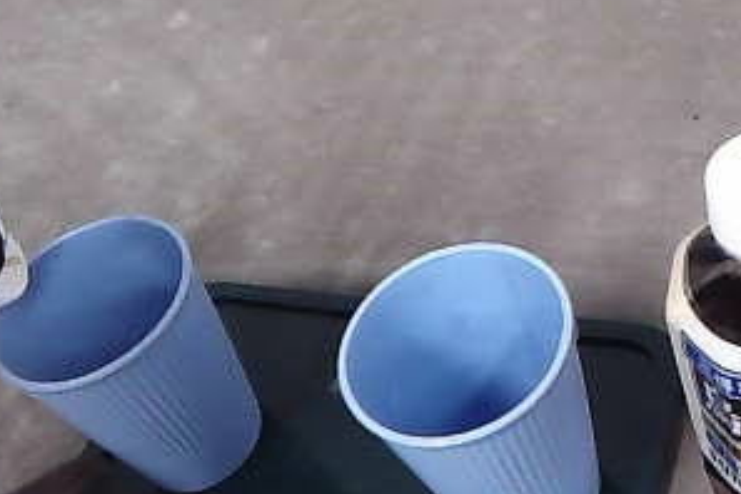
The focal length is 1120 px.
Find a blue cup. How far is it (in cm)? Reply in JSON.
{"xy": [168, 425], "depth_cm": 44.5}
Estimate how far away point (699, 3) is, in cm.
62.2
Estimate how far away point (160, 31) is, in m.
0.73
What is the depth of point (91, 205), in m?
0.63
